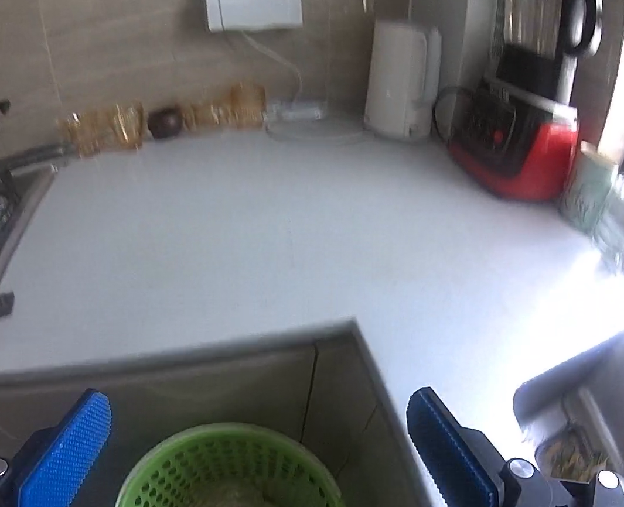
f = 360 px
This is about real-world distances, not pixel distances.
From pixel [120, 276] to pixel [217, 6] it is 53.6 cm.
The distance from the camera to pixel [459, 242] is 45.8 cm.
Along the optical axis, pixel [454, 213] lies beyond pixel [63, 442] by 44.8 cm.
In this image, the depth of pixel [120, 276] is roughly 36.7 cm.
The camera is separated from pixel [217, 6] by 55.3 cm.
